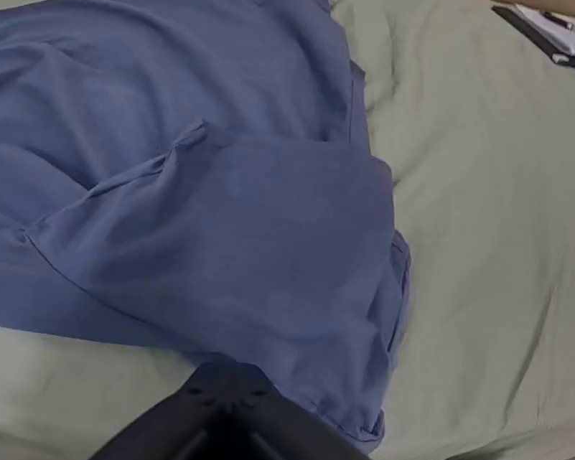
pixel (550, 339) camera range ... 220 mm
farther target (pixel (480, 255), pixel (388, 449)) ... pixel (480, 255)
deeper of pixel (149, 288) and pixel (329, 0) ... pixel (329, 0)
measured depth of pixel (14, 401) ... 173 mm
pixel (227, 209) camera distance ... 236 mm
